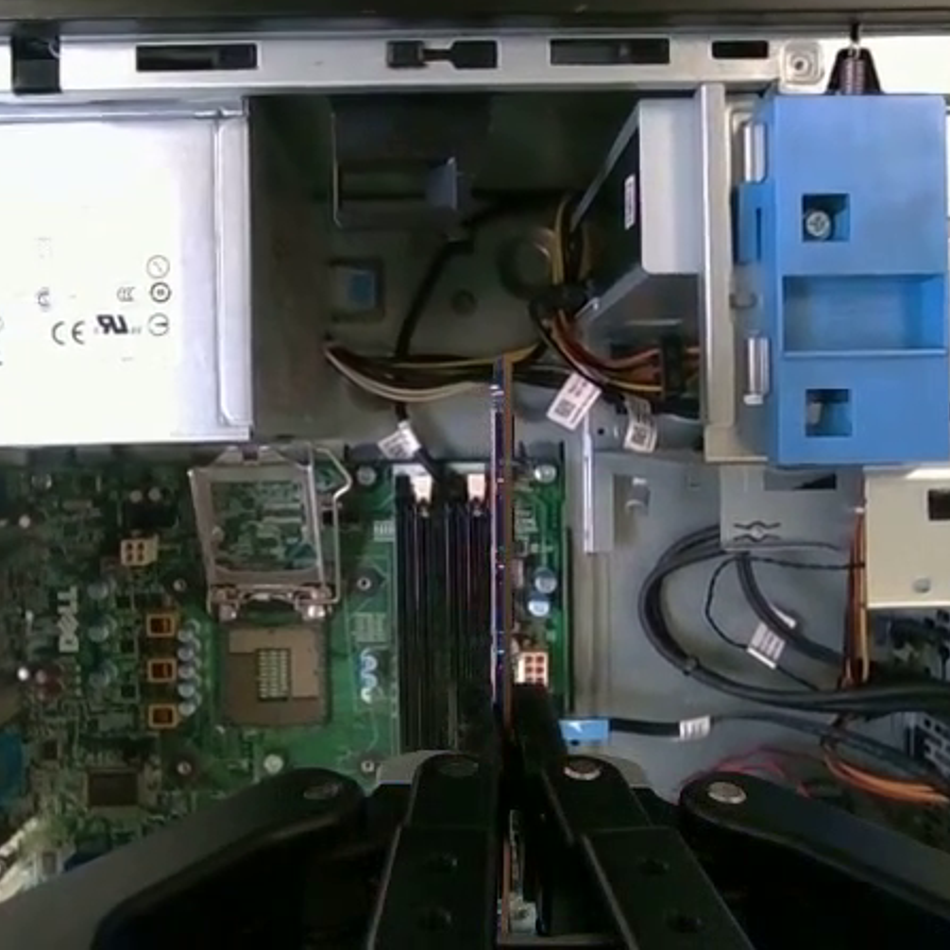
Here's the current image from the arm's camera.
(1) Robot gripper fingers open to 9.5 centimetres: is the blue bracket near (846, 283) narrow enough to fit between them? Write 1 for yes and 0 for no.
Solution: 1
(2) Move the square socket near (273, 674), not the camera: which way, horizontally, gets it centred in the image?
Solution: Right
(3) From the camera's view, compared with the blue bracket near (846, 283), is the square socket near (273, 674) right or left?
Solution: Left
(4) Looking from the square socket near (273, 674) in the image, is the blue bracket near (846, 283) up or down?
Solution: Up
